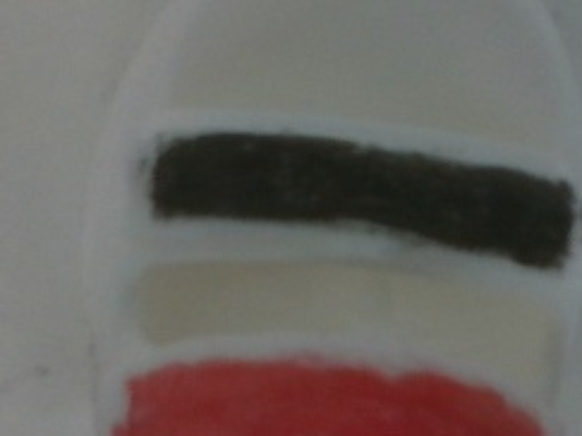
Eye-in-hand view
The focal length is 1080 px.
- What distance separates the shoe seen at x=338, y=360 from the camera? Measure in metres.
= 0.091
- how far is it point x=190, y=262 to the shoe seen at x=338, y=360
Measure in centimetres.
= 1.7
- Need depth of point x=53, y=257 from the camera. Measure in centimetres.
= 12.8
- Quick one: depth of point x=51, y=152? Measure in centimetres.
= 12.6
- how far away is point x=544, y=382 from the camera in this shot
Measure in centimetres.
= 12.7
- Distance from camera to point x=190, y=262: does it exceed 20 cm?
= No
